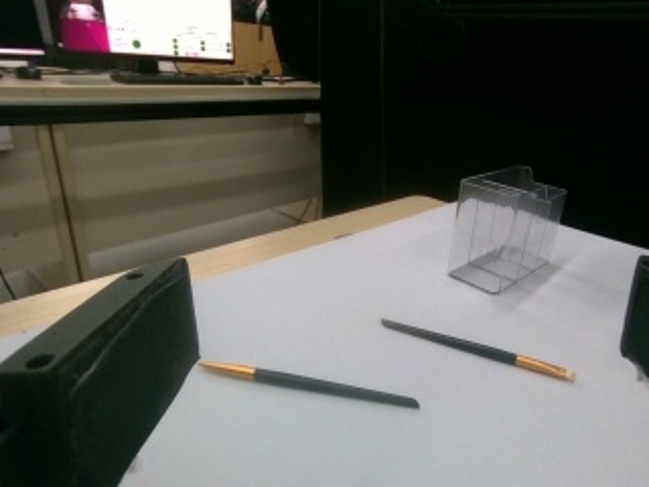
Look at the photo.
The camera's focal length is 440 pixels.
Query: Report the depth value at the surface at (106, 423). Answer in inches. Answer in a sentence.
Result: The depth of the surface at (106, 423) is 2.5 in.
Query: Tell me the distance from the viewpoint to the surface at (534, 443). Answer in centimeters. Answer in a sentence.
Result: Along the camera's viewing axis, the surface at (534, 443) is 24.9 cm out.
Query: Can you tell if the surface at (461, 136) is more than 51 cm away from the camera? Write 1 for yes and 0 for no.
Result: 1
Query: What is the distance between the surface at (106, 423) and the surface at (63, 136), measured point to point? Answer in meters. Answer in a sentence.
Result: From the surface at (106, 423) to the surface at (63, 136) it is 1.451 m.
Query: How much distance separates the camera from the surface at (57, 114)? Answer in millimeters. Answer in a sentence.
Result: The surface at (57, 114) has a depth from the camera of 936 mm.
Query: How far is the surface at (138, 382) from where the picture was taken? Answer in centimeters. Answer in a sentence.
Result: Seen from the camera, the surface at (138, 382) lies at a depth of 7.2 cm.
